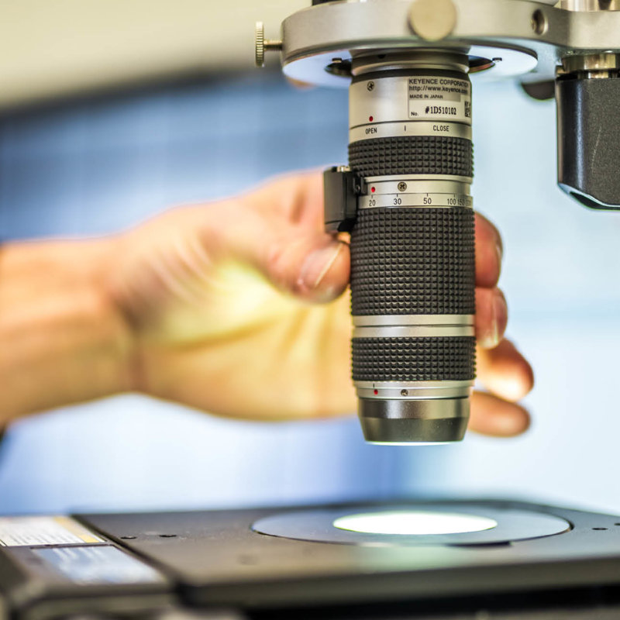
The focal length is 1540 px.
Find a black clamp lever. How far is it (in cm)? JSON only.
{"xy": [341, 198], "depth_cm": 56.1}
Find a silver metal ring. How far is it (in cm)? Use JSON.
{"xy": [408, 130], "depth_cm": 55.3}
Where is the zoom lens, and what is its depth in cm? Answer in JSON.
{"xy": [414, 246], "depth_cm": 55.0}
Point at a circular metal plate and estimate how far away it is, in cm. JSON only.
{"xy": [491, 535], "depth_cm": 54.4}
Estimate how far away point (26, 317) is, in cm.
82.6
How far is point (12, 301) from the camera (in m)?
0.832
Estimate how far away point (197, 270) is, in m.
0.779
